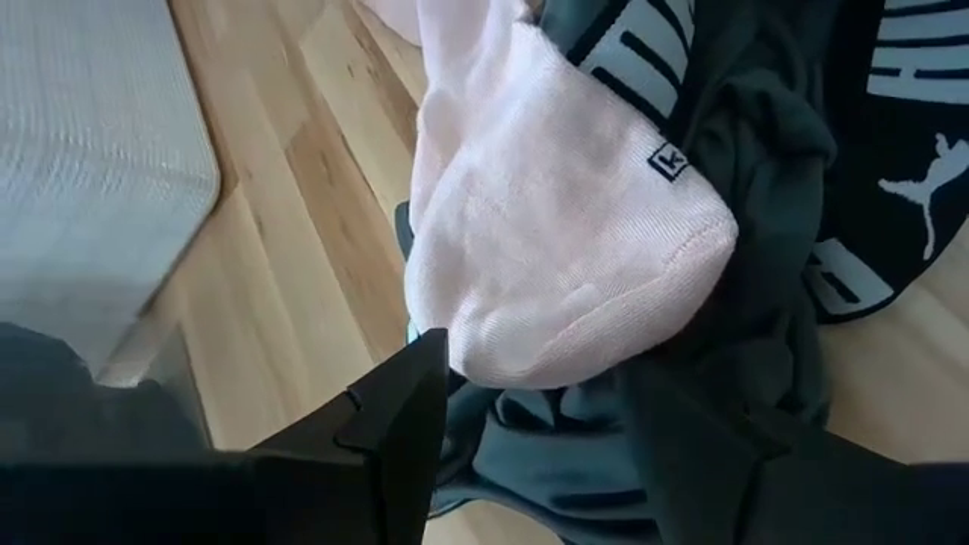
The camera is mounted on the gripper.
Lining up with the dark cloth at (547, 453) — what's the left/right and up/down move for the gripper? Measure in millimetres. right by 5 mm / down by 28 mm
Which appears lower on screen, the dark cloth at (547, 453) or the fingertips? the dark cloth at (547, 453)
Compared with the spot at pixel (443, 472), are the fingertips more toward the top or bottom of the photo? top
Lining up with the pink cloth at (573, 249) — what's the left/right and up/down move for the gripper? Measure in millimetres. right by 9 mm / up by 24 mm
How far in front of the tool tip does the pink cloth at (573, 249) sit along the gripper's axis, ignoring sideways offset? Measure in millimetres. 7 mm
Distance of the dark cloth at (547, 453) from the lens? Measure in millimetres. 122 mm
